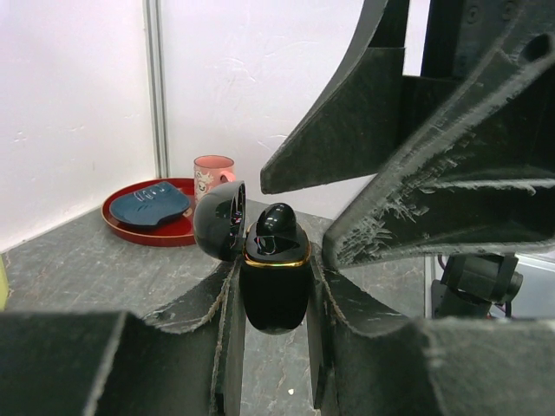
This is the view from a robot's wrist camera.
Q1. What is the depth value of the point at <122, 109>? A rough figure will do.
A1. 0.82 m.

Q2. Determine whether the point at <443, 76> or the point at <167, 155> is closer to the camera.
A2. The point at <443, 76>.

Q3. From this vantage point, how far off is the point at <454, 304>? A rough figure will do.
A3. 0.48 m.

